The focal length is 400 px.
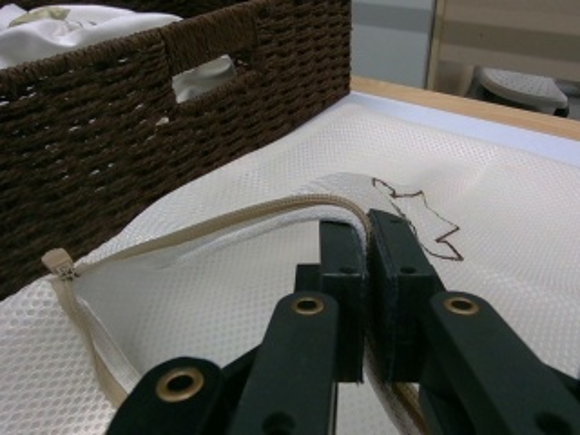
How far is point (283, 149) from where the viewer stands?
0.35m

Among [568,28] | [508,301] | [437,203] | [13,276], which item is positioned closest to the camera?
[508,301]

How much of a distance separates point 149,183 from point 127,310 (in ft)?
0.34

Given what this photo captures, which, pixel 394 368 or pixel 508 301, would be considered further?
pixel 508 301

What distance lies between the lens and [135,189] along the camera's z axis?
0.27 m

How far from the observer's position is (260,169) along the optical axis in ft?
1.08

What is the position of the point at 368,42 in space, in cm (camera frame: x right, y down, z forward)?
(28.4, -62.8, 138.9)

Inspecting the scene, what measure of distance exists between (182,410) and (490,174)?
300 mm

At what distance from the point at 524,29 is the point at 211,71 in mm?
1190

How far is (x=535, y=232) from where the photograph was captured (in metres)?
0.24

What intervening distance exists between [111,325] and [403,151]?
0.25m

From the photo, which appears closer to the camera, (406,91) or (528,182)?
(528,182)

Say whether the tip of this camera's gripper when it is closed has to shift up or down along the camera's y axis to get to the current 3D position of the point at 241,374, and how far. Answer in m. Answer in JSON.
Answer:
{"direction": "down", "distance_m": 0.019}

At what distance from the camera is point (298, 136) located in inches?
14.50

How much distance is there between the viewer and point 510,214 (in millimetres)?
256

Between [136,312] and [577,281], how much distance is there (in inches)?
9.42

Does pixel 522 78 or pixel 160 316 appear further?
pixel 522 78

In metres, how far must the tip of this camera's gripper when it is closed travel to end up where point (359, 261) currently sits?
0.03

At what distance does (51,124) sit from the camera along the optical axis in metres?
0.22

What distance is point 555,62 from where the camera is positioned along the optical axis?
112.5 cm

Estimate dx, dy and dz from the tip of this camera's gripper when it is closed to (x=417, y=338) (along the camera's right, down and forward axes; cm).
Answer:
(0.6, 1.7, -3.6)

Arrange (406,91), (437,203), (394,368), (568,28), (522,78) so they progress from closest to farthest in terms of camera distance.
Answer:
(394,368), (437,203), (406,91), (568,28), (522,78)

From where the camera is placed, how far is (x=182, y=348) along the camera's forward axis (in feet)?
0.65

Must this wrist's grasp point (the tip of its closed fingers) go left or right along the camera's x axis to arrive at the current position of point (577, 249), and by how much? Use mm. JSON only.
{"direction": "right", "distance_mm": 157}

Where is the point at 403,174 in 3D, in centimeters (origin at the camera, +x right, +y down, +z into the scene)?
(9.0, -3.4, 30.5)

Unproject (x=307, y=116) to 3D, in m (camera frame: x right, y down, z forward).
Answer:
(0.018, -0.100, 0.392)

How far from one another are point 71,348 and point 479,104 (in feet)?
1.37
